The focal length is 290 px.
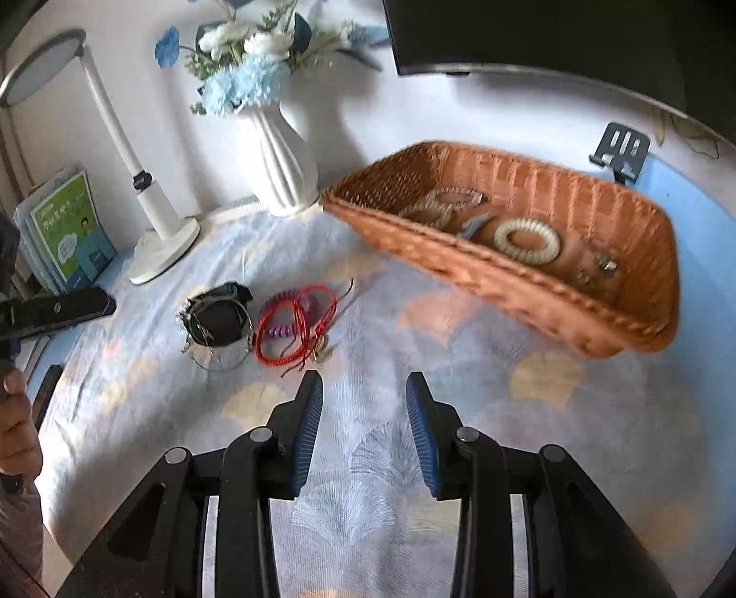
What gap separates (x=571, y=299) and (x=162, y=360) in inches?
12.93

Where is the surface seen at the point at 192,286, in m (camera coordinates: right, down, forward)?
(-0.217, -0.016, 0.316)

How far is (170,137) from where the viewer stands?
1.231 feet

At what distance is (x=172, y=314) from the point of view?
0.29 m

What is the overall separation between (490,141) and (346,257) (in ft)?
0.96

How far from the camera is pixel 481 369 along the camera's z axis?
17.1cm

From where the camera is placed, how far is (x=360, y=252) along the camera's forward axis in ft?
0.94

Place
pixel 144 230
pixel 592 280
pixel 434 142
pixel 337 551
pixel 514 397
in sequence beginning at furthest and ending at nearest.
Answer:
pixel 144 230 → pixel 434 142 → pixel 592 280 → pixel 514 397 → pixel 337 551

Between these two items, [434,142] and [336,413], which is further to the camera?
[434,142]

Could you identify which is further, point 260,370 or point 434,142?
point 434,142

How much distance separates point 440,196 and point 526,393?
229 mm

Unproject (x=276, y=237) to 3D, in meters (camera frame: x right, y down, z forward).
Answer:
(-0.113, -0.077, 0.347)

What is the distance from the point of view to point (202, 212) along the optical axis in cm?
49.0

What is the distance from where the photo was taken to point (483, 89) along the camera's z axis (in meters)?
0.31

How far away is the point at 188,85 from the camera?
31.1 cm

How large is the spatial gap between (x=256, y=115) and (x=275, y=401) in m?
0.31

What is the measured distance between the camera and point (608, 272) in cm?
17.8

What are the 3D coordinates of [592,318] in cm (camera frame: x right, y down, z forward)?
(10.5, 0.9, 10.7)

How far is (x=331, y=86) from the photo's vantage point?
0.33m

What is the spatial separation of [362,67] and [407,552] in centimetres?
48.7

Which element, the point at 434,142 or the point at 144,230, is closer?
the point at 434,142

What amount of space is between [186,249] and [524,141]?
544 mm

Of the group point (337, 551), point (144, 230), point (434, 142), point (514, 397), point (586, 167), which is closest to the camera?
point (337, 551)
